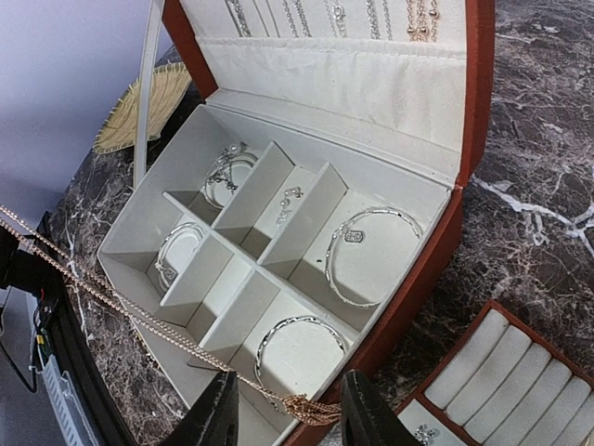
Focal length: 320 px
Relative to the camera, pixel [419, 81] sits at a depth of 125 millimeters.
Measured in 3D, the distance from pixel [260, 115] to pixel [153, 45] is 108 millimeters.
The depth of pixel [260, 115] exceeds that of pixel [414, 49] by 104 millimeters.
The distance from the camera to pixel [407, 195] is 171 millimeters.
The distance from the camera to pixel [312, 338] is 190 millimeters.
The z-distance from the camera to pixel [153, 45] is 210 millimeters.
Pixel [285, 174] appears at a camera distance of 256 millimeters.
